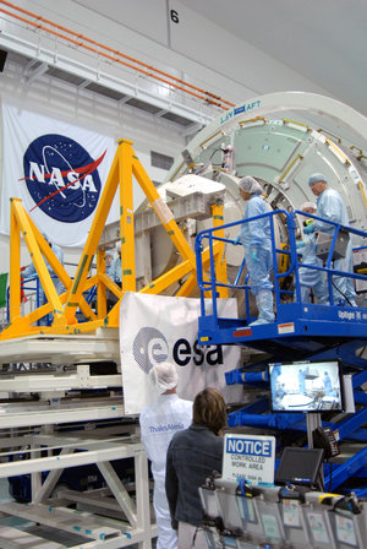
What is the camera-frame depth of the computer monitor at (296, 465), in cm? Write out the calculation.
Edges: (275, 473), (322, 473)
Actual size across the view ≈ 27.8 cm
Size in the image = 322 - 275 = 47 px
Focal length ≈ 570 px
Depth = focal length · actual size / size in the image = 570 · 27.8 / 47 = 337.1 cm
